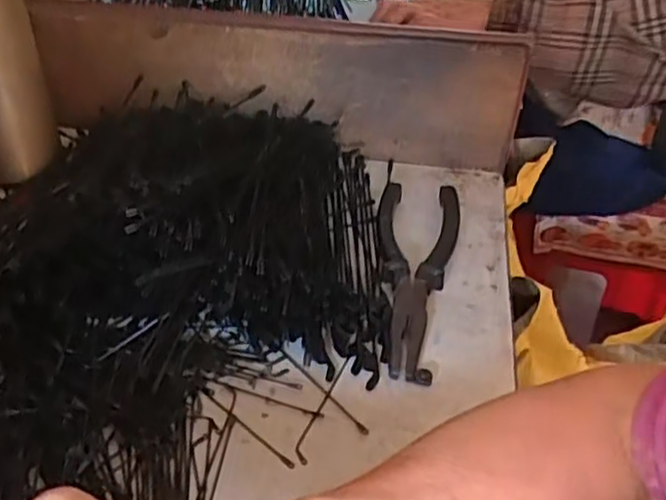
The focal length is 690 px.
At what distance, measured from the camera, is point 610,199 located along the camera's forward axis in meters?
0.93

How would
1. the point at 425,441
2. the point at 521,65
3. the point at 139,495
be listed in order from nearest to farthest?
1. the point at 425,441
2. the point at 139,495
3. the point at 521,65

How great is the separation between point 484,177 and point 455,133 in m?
0.04

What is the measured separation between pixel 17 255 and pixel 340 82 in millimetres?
277

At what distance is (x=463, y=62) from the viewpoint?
520mm

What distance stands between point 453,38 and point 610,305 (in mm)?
1110

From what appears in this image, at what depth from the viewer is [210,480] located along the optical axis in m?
0.36

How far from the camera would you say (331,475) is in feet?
1.19

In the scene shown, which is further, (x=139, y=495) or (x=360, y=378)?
(x=360, y=378)

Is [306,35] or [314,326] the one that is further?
[306,35]

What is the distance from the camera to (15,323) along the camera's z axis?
41.0cm

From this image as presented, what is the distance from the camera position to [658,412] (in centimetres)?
29.6

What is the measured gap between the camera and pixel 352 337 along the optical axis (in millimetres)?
426

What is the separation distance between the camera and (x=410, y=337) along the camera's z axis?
1.397ft

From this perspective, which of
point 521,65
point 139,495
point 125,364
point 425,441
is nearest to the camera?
point 425,441

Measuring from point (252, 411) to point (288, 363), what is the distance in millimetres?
39

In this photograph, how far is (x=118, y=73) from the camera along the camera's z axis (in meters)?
0.58

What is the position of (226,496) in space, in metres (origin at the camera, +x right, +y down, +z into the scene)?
(-0.055, 0.126, 0.354)

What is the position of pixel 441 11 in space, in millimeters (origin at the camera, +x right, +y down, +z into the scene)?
(102, -226, 647)

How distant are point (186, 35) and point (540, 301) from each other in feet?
1.12

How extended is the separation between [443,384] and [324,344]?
7.4 centimetres

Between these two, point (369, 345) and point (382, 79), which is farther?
point (382, 79)

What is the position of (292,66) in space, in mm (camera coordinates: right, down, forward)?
(-33, -149, 551)
